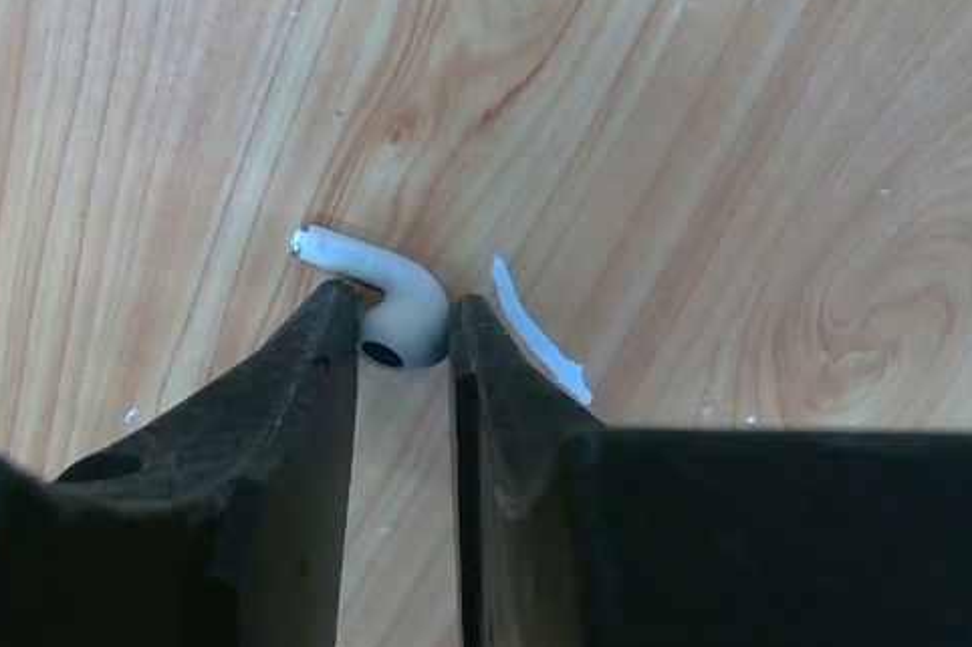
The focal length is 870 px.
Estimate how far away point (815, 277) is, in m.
0.148
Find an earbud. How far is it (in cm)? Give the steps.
Location: (400, 331)
Endpoints: (344, 236), (432, 366)
Size in pixels = √((432 − 344)² + (366 − 236)²) = 157 px
Physical size ≈ 2.8 cm
Distance = focal length × physical size / size in pixels = 870 × 2.8 / 157 = 15.5 cm
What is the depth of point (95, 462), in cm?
7.7
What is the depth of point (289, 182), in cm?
14.4
